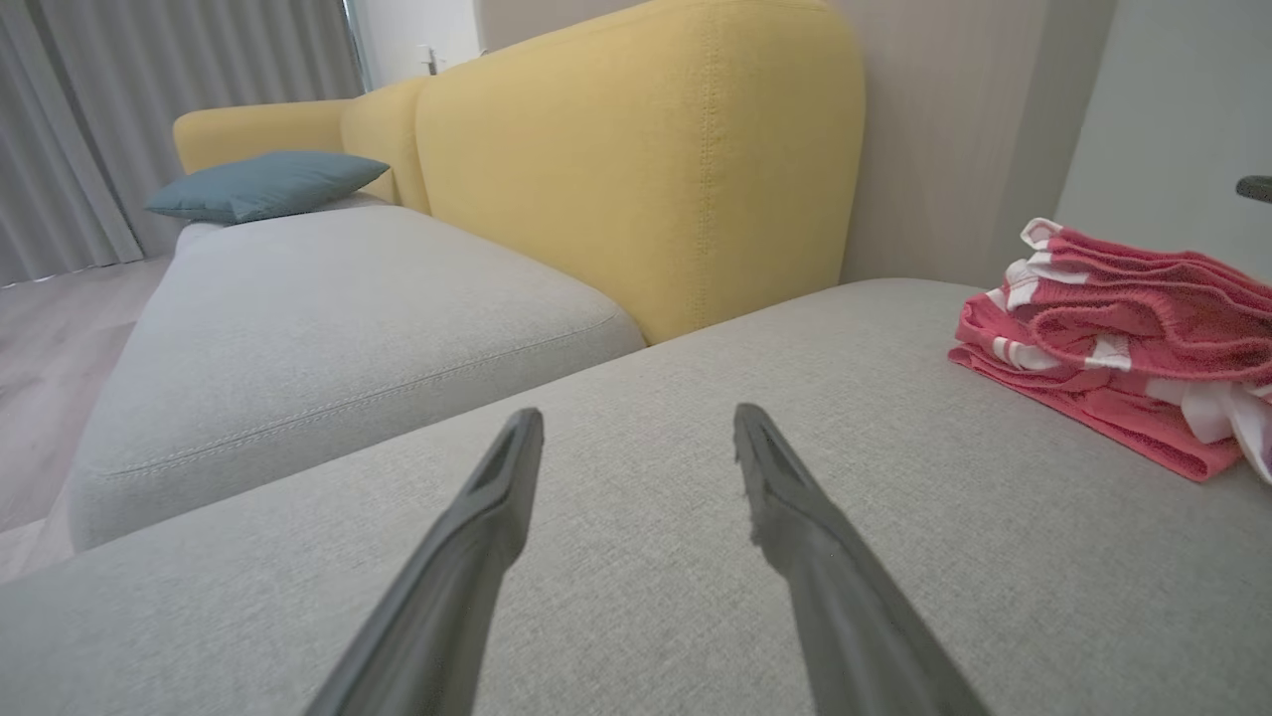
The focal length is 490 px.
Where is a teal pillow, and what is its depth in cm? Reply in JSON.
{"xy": [275, 185], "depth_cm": 122.3}
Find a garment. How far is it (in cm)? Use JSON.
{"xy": [1119, 329], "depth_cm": 25.6}
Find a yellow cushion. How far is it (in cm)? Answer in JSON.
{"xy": [642, 142], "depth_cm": 55.4}
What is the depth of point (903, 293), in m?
0.509
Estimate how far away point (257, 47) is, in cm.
255.0
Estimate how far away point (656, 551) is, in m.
0.200
